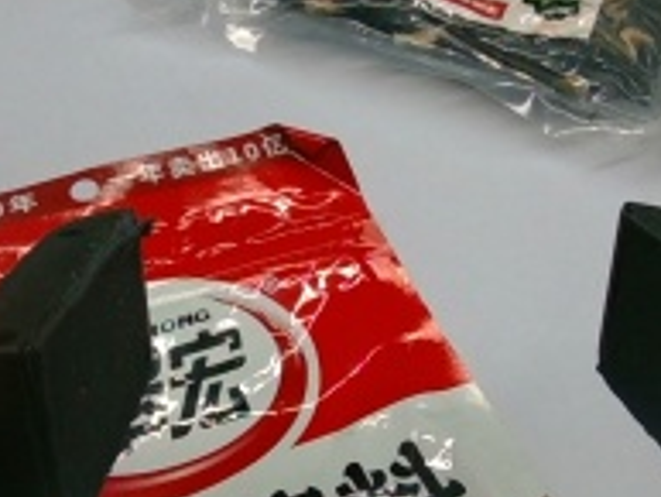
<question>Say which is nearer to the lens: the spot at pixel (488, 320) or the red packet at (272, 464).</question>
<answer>red packet at (272, 464)</answer>
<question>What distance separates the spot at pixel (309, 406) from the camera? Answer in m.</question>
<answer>0.183</answer>
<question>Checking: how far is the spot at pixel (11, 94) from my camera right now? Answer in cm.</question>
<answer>28.0</answer>
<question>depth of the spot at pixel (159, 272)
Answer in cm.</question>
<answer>20.6</answer>
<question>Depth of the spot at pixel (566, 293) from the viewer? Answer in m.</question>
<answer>0.225</answer>
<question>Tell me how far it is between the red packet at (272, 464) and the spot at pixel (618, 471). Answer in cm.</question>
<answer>8.6</answer>
